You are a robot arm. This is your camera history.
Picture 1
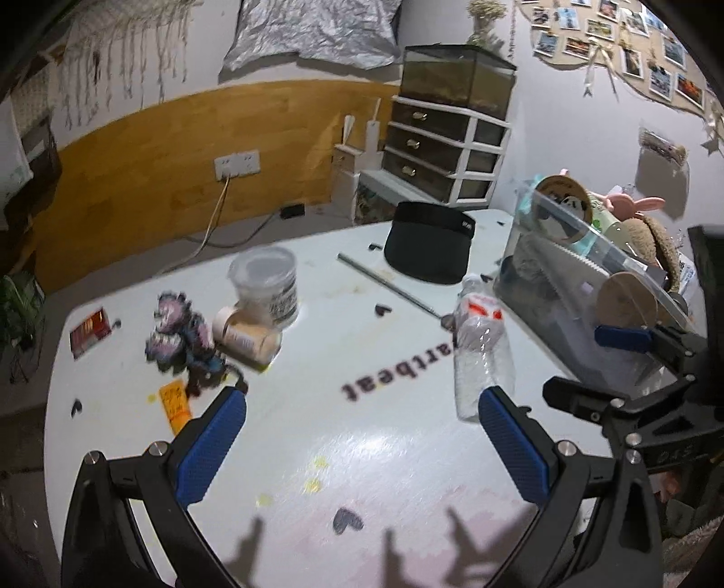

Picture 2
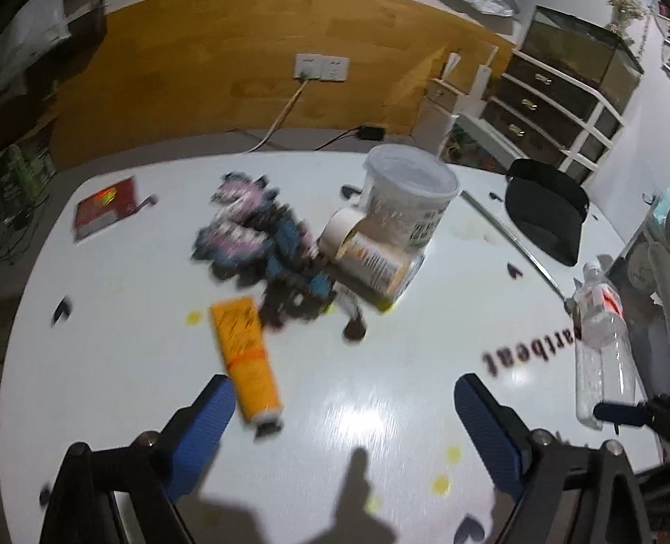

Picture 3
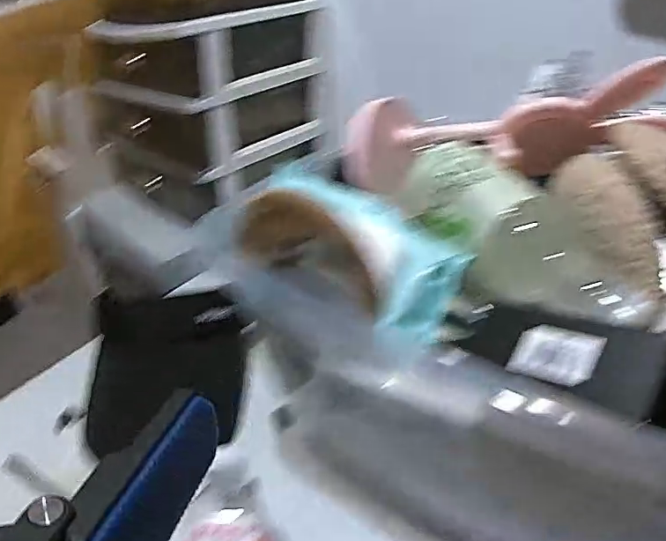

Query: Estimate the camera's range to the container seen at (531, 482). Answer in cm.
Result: About 25.6 centimeters
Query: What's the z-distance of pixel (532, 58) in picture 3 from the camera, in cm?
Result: About 52.6 centimeters
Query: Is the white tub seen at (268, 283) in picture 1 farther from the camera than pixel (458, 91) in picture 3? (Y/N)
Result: N
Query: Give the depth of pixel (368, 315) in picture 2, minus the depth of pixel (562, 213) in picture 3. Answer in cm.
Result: -6.0 centimeters
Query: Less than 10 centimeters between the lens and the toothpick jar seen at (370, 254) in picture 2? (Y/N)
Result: N
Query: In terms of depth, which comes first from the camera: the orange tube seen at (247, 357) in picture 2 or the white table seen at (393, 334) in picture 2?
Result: The orange tube
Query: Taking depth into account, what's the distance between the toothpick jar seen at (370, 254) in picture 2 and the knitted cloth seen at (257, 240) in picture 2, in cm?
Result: About 9.2 centimeters
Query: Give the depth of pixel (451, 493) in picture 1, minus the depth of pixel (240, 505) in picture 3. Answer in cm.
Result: -11.0 centimeters
